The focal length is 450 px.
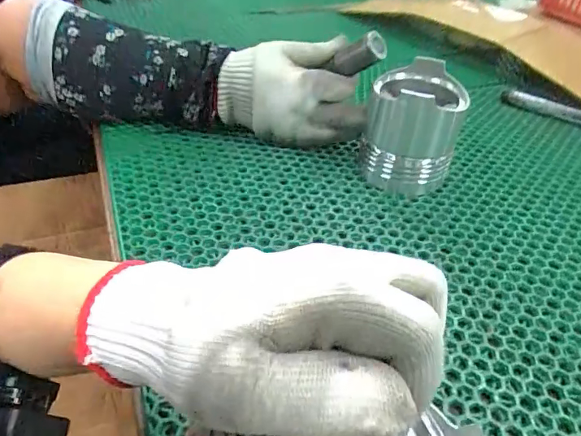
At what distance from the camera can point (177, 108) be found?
446 mm

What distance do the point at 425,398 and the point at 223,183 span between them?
0.998 ft

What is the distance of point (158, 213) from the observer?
37.7 cm

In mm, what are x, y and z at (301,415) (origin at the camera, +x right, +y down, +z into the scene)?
(3, 57, 132)

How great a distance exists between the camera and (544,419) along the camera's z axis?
258 millimetres

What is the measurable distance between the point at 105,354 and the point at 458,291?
24.5cm

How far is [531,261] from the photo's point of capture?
1.165 feet

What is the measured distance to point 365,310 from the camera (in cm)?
14.0

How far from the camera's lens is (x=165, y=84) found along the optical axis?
425 millimetres

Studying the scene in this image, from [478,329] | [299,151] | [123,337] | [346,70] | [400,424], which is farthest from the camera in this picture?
[299,151]

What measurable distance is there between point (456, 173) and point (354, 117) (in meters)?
0.118

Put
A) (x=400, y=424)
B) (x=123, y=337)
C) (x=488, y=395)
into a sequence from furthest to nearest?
(x=488, y=395), (x=123, y=337), (x=400, y=424)

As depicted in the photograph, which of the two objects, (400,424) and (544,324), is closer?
(400,424)

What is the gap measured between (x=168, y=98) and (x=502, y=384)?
365mm

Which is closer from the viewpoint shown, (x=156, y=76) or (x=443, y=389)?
(x=443, y=389)

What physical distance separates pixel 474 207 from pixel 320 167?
0.474 feet

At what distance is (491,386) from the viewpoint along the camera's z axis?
0.271m

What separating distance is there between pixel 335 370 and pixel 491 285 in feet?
0.779

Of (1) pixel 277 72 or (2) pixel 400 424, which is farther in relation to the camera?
(1) pixel 277 72

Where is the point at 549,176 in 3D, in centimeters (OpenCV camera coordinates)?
(25.4, -4.1, 44.6)

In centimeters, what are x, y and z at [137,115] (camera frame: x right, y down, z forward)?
(-15.2, -10.3, 45.3)

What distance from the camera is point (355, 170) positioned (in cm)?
43.3

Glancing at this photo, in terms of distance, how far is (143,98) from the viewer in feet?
1.436
